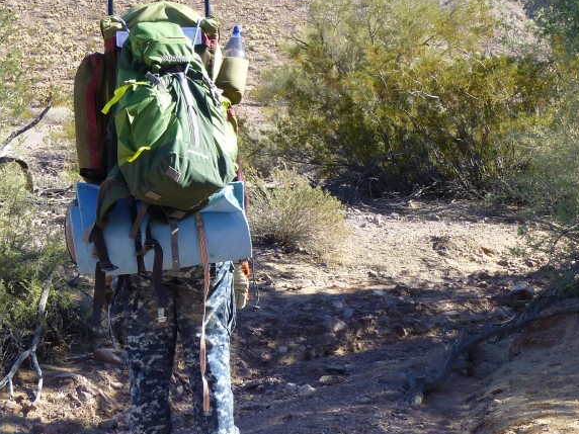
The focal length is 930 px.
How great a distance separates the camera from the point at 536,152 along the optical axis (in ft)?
24.8

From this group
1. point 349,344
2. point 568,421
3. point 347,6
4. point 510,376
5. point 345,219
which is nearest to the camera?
point 568,421

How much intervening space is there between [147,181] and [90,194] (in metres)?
0.30

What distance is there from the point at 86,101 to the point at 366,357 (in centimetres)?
387

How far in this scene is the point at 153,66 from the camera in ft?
10.3

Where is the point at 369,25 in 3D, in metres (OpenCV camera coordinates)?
(1.24, -2.98, 14.80)

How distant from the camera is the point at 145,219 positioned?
306cm

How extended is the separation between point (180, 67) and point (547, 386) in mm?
2843

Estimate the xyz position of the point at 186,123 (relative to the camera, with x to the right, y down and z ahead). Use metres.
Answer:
(-0.33, -0.30, 3.00)

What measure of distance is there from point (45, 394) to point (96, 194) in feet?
9.52

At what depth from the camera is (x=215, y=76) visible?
342cm

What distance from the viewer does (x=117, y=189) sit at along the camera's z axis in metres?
3.03

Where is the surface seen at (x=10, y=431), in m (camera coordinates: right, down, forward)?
(-1.63, 1.25, 5.29)

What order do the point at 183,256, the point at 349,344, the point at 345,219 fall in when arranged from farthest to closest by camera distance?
the point at 345,219, the point at 349,344, the point at 183,256

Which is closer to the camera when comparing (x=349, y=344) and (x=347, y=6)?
(x=349, y=344)

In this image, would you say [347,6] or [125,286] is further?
[347,6]

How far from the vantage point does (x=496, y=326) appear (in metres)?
6.11

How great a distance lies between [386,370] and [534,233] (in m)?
3.55

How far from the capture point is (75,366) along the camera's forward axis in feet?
19.8

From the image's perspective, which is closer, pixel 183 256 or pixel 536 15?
pixel 183 256

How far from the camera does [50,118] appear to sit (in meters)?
20.2

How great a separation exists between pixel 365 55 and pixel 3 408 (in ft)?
30.3

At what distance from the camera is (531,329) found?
596 centimetres
